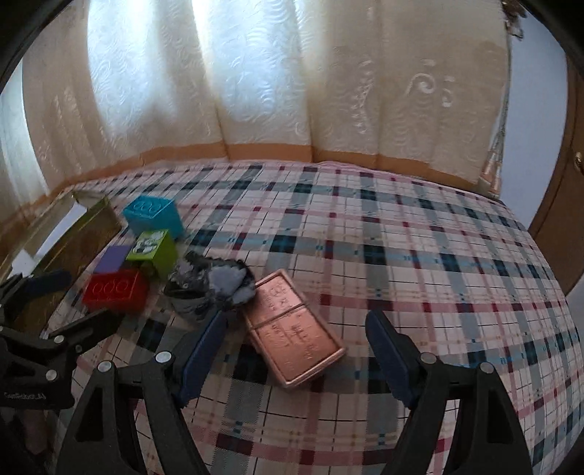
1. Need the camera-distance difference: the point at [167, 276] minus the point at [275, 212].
Roughly -70 mm
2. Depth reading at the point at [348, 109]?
Roughly 267 mm
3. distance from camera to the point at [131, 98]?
Roughly 272 mm
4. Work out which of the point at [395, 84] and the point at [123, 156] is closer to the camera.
The point at [395, 84]
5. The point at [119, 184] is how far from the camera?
Roughly 340 mm
